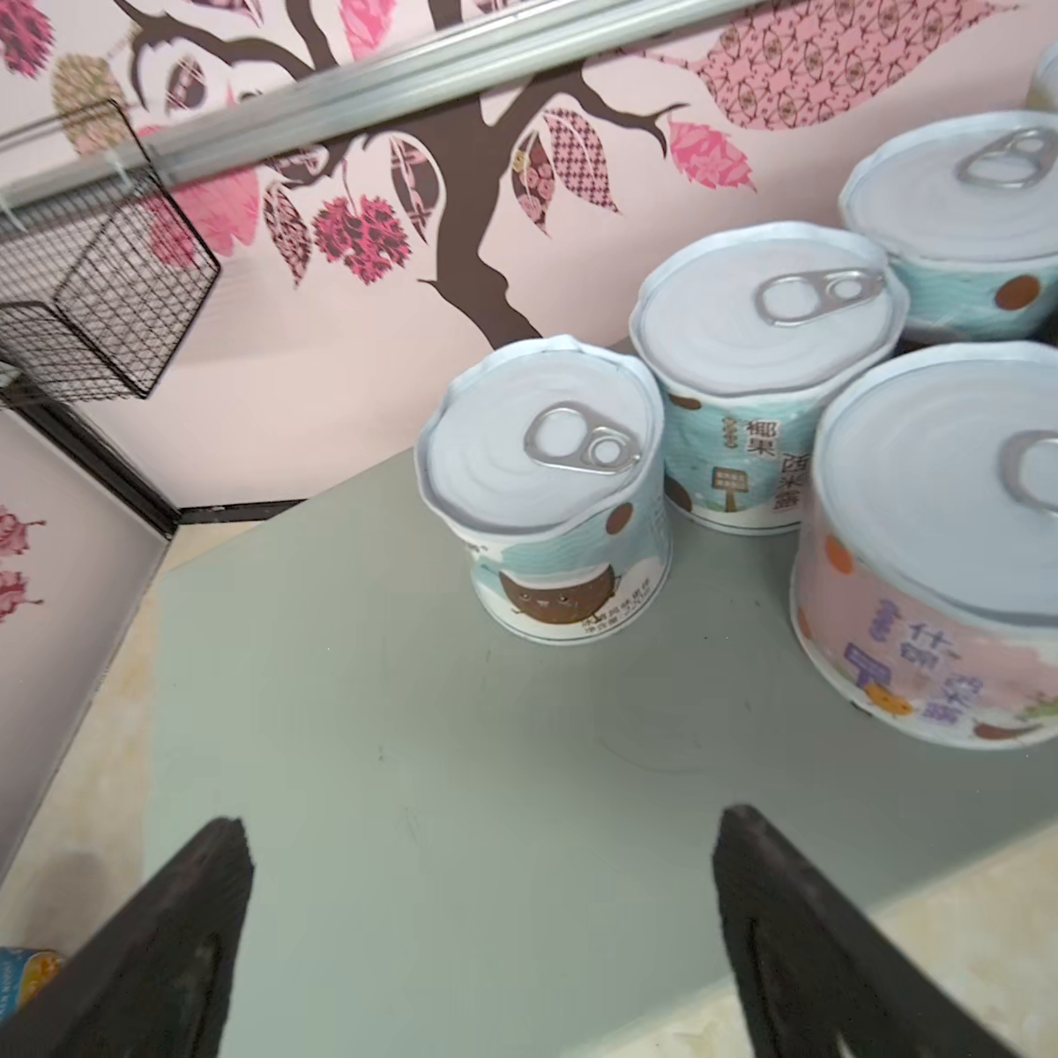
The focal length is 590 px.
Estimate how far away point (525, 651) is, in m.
0.204
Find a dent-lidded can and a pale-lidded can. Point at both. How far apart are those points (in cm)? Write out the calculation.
Dent-lidded can: at (777, 306), depth: about 17.6 cm
Pale-lidded can: at (541, 438), depth: about 17.4 cm
Difference in the image plane: about 8.0 cm
Depth difference = 17.6 - 17.4 = 0.2 cm
Total distance = sqrt(difference in the image plane^2 + depth difference^2) = sqrt(8.0^2 + 0.2^2) = 8.0 cm
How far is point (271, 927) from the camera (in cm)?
17.7
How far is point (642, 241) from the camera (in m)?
0.487
